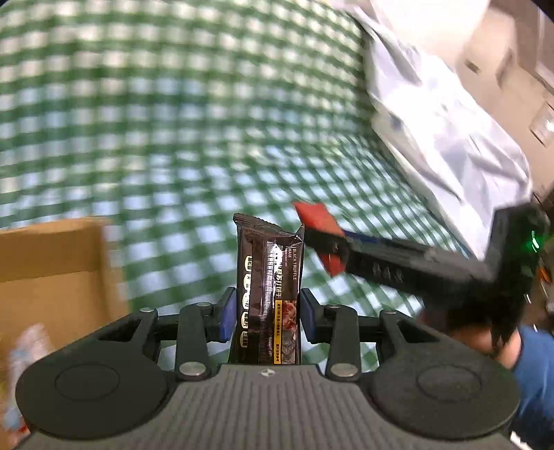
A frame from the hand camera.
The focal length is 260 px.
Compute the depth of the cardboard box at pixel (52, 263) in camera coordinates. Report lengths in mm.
251 millimeters
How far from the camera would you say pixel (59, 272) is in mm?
270 millimeters
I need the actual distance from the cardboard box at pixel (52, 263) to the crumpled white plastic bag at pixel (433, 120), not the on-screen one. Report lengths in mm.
1192 millimeters
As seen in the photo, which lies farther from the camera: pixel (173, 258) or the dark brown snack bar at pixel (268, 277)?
Pixel (173, 258)
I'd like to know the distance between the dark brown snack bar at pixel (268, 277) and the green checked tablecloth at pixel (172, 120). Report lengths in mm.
491 millimeters
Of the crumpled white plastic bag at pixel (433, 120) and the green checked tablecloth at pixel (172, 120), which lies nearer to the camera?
The green checked tablecloth
